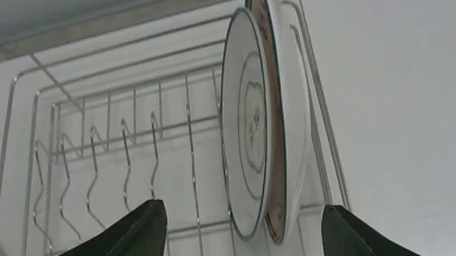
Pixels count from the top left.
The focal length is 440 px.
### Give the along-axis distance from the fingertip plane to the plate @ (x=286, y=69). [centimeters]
11.1 centimeters.

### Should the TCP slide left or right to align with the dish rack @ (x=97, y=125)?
Left.

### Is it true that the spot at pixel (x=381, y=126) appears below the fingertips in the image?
No.

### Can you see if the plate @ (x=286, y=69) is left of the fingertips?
No.

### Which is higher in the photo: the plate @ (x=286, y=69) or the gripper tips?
The plate @ (x=286, y=69).

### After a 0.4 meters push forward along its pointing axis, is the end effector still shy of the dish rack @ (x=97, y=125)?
No.

